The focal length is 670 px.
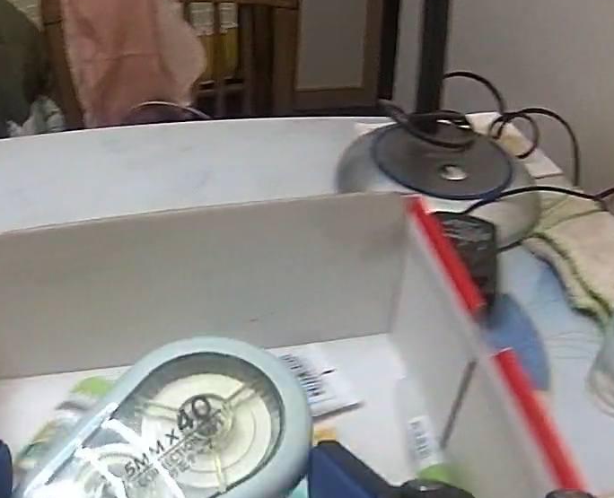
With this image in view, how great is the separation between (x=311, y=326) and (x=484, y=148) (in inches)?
10.63

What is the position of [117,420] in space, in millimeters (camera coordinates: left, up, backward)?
(40, -37, -137)

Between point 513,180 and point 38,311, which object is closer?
point 38,311

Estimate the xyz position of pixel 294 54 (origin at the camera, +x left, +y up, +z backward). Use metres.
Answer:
(0.013, 0.348, -1.171)

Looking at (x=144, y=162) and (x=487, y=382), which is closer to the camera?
(x=487, y=382)

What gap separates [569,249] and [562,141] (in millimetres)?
244

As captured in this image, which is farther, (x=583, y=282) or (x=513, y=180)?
(x=513, y=180)

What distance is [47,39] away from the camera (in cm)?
107.7

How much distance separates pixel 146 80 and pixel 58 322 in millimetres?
870

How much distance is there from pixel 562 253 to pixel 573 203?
101 millimetres

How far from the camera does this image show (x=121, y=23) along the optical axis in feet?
3.571

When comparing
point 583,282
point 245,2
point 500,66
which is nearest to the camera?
point 583,282

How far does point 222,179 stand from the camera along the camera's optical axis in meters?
0.587

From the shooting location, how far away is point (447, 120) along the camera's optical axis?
604mm

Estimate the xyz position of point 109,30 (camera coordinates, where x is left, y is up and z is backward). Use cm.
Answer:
(32.9, 38.6, -108.6)

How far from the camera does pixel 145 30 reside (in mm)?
1112

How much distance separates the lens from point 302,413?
14.2 cm

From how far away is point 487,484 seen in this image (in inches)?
12.07

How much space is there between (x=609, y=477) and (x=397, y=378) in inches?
5.97

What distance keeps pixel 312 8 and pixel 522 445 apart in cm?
207.3

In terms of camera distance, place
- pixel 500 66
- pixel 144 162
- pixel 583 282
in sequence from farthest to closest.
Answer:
pixel 500 66 → pixel 144 162 → pixel 583 282

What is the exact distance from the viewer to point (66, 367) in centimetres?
39.4

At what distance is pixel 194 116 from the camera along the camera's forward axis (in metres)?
1.191
